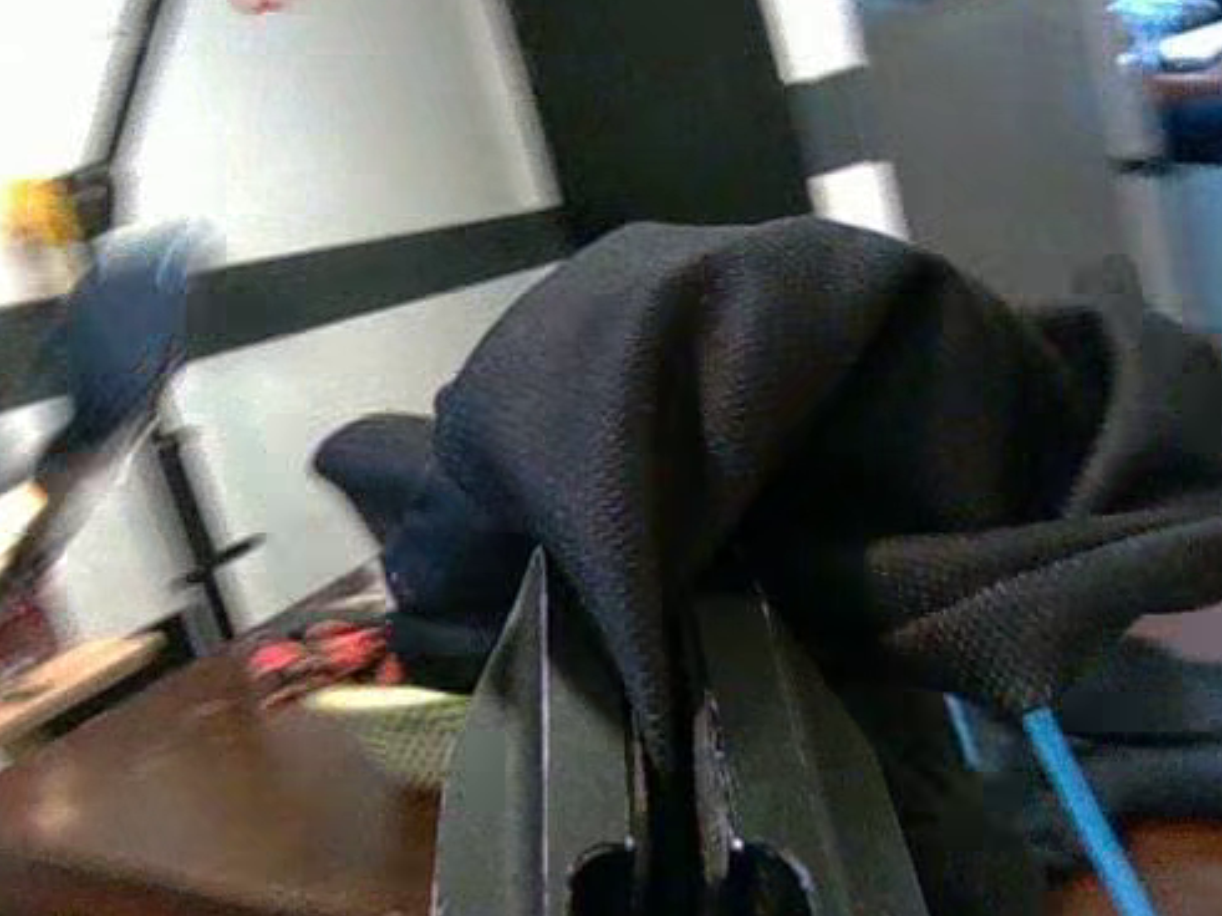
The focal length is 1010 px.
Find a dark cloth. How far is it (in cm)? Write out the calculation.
Pixel: (961, 486)
Opposite edges: (814, 221), (884, 668)
Span in the image = √((884 − 814)² + (668 − 221)²) = 452 px
Physical span ≈ 4.4 cm
Distance = focal length × physical span / span in the image = 1010 × 4.4 / 452 = 9.8 cm
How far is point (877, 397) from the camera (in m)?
0.099
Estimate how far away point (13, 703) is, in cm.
99.5
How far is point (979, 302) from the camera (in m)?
0.103
